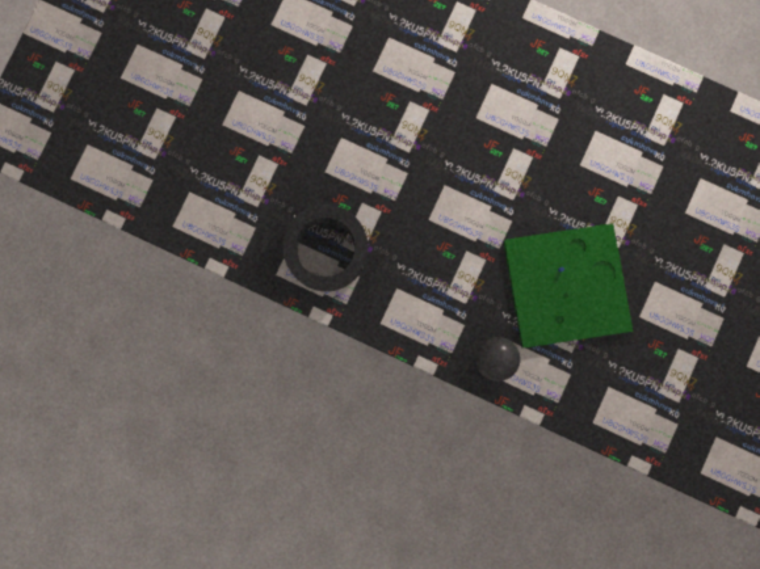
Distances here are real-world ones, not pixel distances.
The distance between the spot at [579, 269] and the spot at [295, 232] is 14.8 inches.
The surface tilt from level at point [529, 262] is 0°.
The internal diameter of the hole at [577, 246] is 0.9 inches.
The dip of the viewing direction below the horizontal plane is 85°.
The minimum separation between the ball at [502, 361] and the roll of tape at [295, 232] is 7.1 inches.
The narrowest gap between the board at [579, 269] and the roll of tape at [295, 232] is 7.2 inches.
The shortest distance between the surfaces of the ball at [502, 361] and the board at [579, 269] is 0.6 inches.
